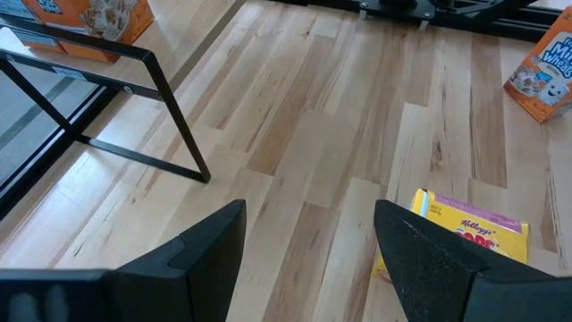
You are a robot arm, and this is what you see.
Question: Would the orange box at <539, 84> get closer to the centre if the camera's view shifted right?
Answer: yes

Question: The yellow cereal box at <499, 233> would end up on which side, left or right, if the picture were turned through 360°?
Answer: right

Question: Where should a highlight box go to cover the yellow cereal box at <499, 233>, left or right?
Answer: right

Question: Which way does the orange box at <539, 84> travel if it's shoved inward, toward the photo's middle, right or left?
Answer: left

